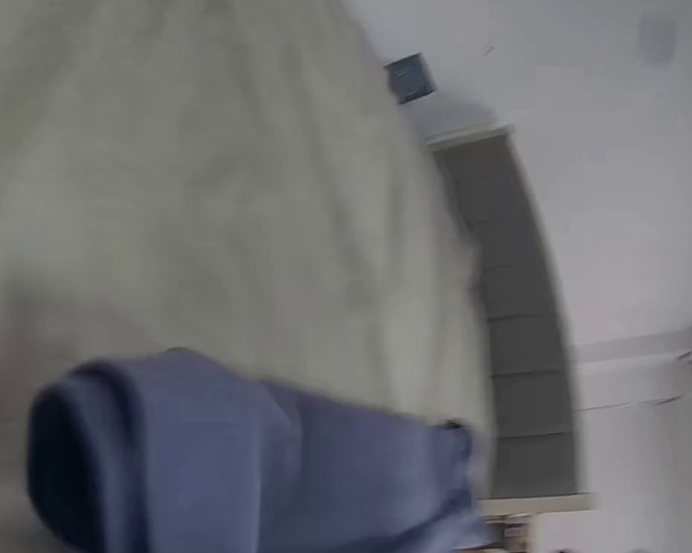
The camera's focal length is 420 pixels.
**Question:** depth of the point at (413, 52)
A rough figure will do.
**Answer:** 1.18 metres.

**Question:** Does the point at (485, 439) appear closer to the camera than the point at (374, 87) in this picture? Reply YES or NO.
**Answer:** NO.

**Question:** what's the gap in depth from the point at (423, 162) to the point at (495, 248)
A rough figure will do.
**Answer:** 0.18 metres.

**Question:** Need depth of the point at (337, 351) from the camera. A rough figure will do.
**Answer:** 0.24 metres.

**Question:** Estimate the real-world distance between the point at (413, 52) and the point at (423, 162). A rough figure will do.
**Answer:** 0.39 metres.

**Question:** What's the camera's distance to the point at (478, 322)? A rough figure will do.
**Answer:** 1.18 metres.

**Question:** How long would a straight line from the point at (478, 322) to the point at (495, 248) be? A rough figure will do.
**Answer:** 0.24 metres.

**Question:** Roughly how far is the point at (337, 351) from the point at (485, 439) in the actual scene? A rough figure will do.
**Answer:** 0.95 metres.

